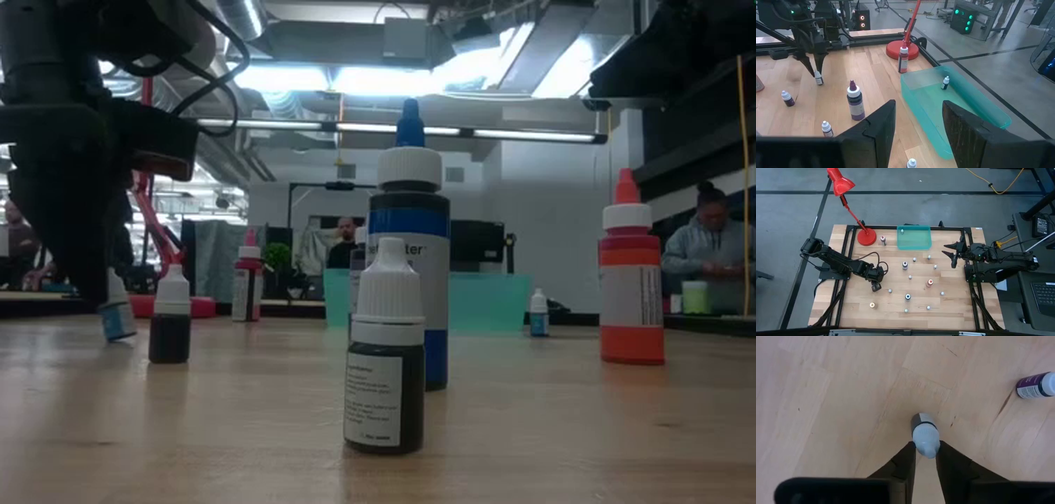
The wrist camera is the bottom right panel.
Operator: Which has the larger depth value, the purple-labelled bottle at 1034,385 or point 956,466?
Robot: The purple-labelled bottle at 1034,385.
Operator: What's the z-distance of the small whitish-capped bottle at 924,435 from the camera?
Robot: 9 cm.
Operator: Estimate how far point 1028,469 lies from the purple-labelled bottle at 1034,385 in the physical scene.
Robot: 8 cm.
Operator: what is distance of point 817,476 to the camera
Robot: 12 cm.
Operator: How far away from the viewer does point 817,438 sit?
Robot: 12 cm.
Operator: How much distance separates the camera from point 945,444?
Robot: 10 cm.
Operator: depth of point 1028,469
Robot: 15 cm.
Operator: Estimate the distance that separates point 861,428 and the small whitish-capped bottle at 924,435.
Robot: 6 cm.
